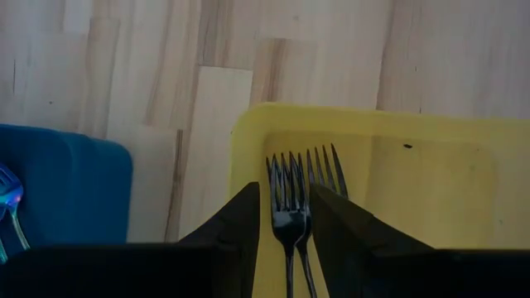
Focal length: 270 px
- When the yellow tray at x=444, y=189 is dragged toward the photo's centre, which side of it trails, left or right? Return JSON.
- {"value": "right"}
- Say someone nudges the handle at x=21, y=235 straight away from the middle of the picture. Would it slide right or left? Return JSON.
- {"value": "left"}
